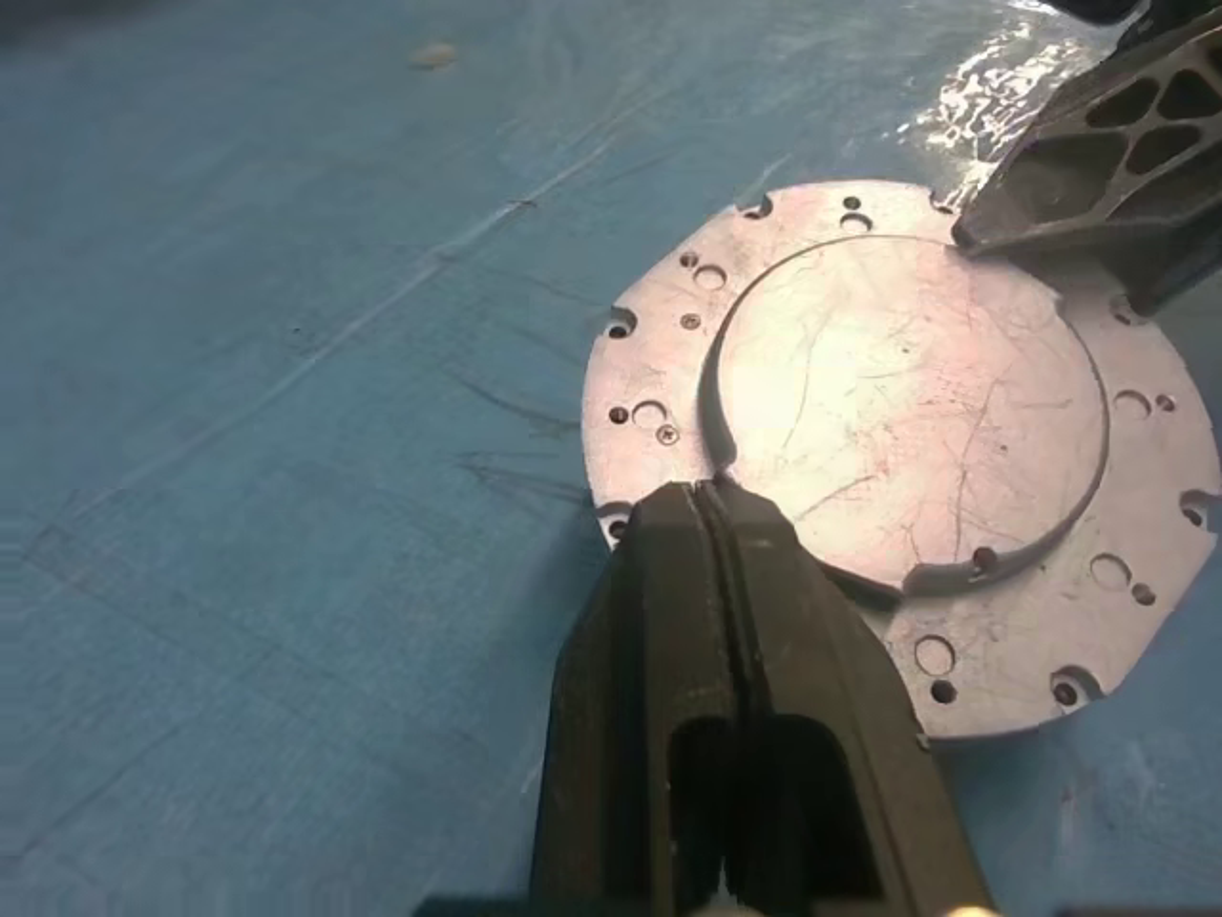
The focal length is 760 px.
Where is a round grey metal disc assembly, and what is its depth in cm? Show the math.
Location: (978, 438)
Opposite edges: (641, 277), (1177, 601)
Size in the image = √((1177 - 641)² + (601 - 277)²) = 626 px
Physical size ≈ 9.0 cm
Depth = focal length · physical size / size in the image = 760 · 9.0 / 626 = 10.9 cm
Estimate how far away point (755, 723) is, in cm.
6.2
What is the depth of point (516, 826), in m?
0.11
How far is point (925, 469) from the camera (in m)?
0.10
